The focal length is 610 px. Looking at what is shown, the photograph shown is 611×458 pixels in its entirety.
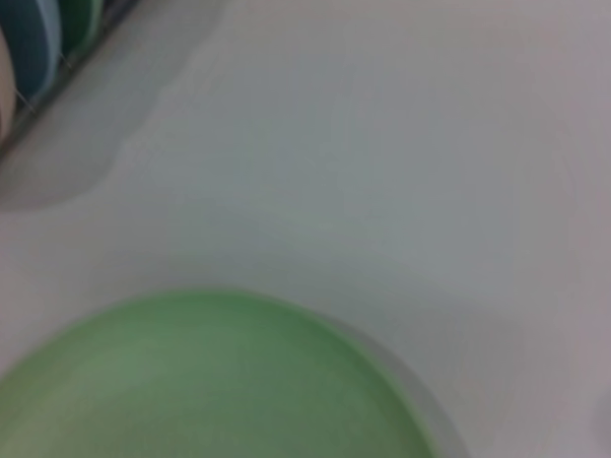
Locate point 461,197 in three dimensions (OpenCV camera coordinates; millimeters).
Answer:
(74, -15, 291)

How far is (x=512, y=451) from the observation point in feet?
0.811

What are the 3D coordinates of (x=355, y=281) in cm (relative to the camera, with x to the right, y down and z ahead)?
(2.3, 2.4, 28.1)

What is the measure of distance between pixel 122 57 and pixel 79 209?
0.331 ft

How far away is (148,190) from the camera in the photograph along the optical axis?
31.4 cm

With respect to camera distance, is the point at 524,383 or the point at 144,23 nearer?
the point at 524,383

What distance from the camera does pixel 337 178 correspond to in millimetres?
304

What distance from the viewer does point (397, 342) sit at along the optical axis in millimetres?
267

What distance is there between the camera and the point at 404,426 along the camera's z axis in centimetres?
24.8

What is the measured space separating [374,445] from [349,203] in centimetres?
11.1

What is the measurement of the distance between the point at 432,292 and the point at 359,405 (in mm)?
60

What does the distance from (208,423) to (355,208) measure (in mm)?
118

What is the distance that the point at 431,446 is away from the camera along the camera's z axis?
0.804ft

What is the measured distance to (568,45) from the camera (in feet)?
1.081

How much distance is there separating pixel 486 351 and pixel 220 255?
0.419 ft

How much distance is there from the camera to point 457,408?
0.836 feet

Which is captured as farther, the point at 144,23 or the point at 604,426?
the point at 144,23

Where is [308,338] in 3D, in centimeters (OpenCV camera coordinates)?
(0.1, 4.7, 26.1)

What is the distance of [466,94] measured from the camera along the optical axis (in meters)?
0.319

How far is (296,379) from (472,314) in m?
0.081
